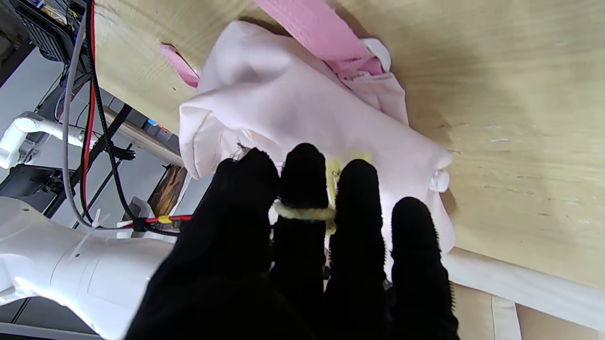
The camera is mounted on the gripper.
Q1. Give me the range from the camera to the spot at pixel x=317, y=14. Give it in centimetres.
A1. 17.6 centimetres

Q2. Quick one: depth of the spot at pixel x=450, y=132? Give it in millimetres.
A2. 228 millimetres

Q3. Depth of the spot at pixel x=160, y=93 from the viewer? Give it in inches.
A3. 20.4 inches

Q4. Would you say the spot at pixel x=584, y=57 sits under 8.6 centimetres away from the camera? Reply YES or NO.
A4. NO

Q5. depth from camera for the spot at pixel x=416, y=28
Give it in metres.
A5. 0.158 metres

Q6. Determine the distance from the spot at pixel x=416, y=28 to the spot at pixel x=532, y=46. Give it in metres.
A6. 0.060 metres

